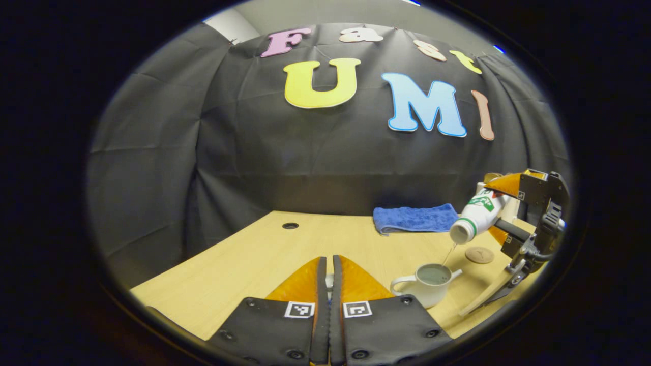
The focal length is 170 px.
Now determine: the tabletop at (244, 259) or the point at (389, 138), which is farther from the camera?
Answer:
the point at (389, 138)
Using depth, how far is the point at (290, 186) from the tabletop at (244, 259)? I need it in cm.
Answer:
41.4 centimetres
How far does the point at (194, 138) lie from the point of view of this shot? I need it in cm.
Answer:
58.5 centimetres
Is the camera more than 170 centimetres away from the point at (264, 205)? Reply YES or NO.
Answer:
NO
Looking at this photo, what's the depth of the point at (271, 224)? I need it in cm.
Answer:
55.8 centimetres
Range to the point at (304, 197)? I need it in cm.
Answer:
68.7 centimetres
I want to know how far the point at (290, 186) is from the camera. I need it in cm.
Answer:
67.2 centimetres
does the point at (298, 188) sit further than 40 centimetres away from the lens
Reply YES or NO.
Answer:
YES
